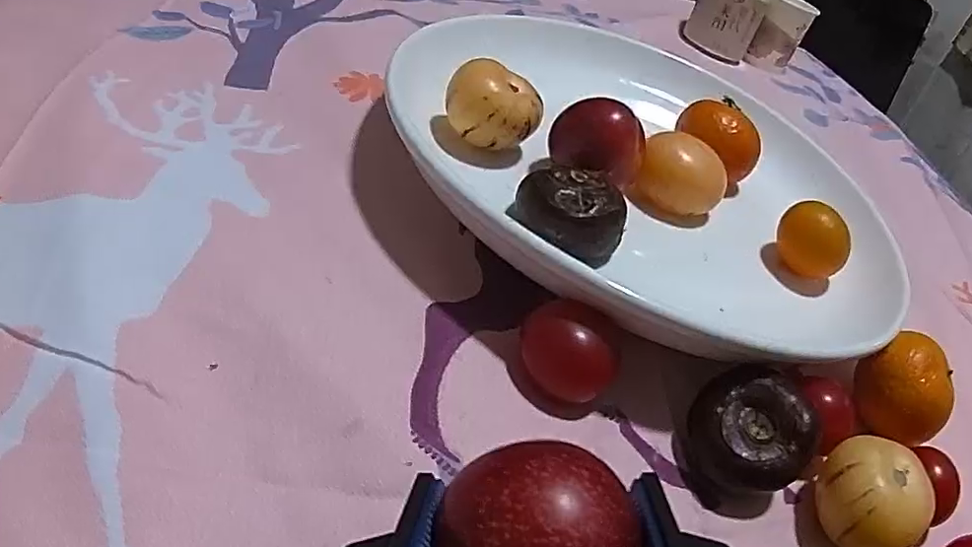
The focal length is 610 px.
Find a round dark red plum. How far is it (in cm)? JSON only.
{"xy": [540, 544], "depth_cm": 9.3}
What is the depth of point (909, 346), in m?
0.20
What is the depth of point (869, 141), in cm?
49.8
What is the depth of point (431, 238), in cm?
21.3
